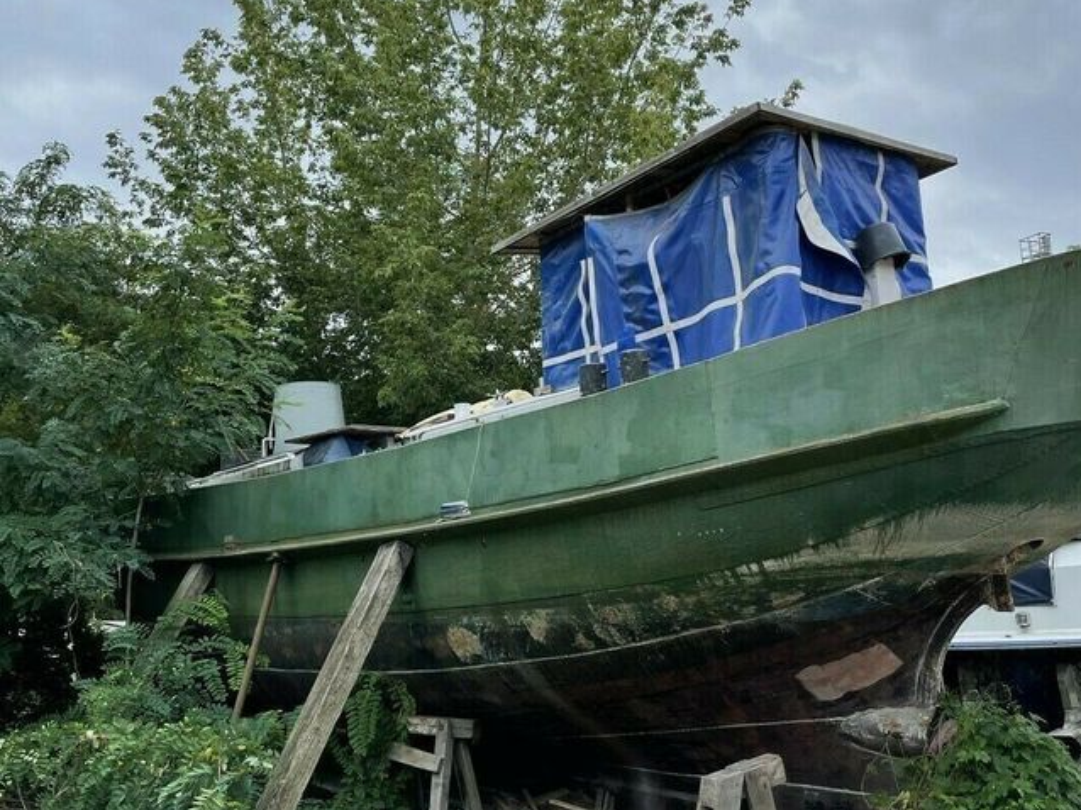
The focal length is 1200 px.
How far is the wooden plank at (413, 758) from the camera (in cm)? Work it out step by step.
Endpoints: (389, 751), (443, 764)
Actual size ≈ 27.7 cm
Size in the image = √((443 − 389)² + (764 − 751)²) = 56 px
Distance = focal length × actual size / size in the image = 1200 × 27.7 / 56 = 593.6 cm
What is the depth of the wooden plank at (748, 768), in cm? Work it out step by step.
Endpoints: (702, 777), (785, 782)
Actual size ≈ 33.5 cm
Size in the image = √((785 − 702)² + (782 − 777)²) = 83 px
Distance = focal length × actual size / size in the image = 1200 × 33.5 / 83 = 484.3 cm
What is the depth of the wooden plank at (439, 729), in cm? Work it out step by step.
Endpoints: (407, 730), (474, 734)
Actual size ≈ 33.3 cm
Size in the image = √((474 − 407)² + (734 − 730)²) = 67 px
Distance = focal length × actual size / size in the image = 1200 × 33.3 / 67 = 596.4 cm
